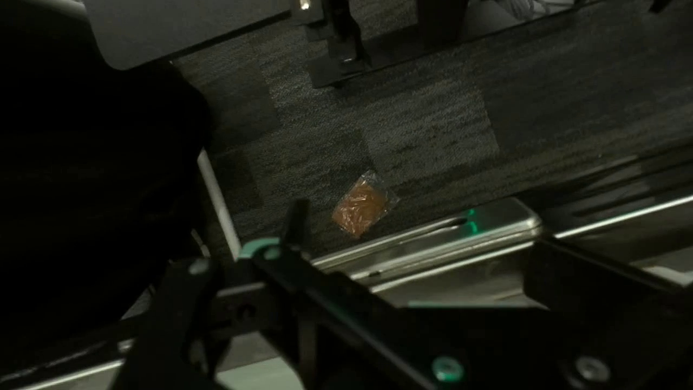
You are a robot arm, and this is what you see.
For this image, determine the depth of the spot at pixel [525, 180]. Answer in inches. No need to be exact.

40 in

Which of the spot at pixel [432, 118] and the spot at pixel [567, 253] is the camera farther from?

the spot at pixel [432, 118]

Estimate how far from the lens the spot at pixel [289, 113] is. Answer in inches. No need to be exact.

43 in

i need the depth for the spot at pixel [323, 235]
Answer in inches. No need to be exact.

44 in

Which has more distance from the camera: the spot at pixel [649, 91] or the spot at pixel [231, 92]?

the spot at pixel [231, 92]

